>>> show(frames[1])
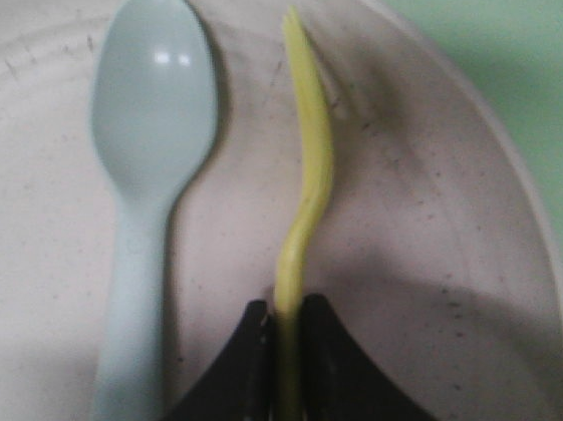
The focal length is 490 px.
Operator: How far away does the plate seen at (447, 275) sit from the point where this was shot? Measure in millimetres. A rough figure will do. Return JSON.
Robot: {"estimate_mm": 132}
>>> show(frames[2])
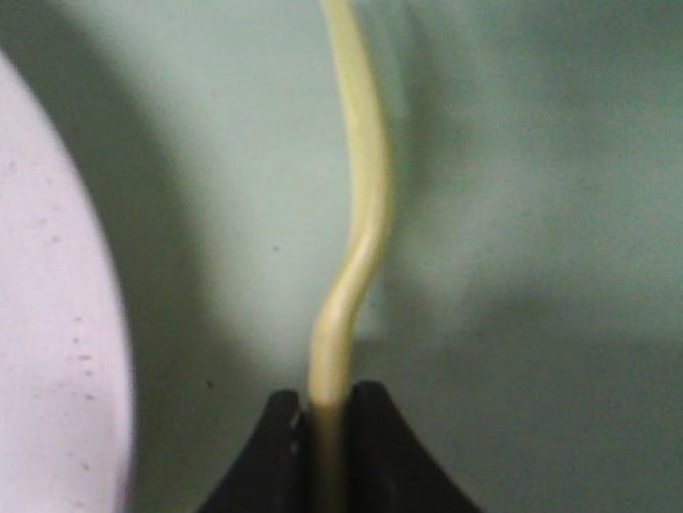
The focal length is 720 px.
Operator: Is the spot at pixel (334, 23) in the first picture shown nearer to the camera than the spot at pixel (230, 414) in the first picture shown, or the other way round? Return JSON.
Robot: {"estimate": "spot at pixel (230, 414) in the first picture shown"}
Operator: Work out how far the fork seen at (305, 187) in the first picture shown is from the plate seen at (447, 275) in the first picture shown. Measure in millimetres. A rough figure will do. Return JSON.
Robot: {"estimate_mm": 45}
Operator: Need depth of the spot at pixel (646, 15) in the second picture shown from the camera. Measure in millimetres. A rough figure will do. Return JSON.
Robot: {"estimate_mm": 132}
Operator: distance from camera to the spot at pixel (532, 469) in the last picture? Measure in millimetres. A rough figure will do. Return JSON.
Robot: {"estimate_mm": 132}
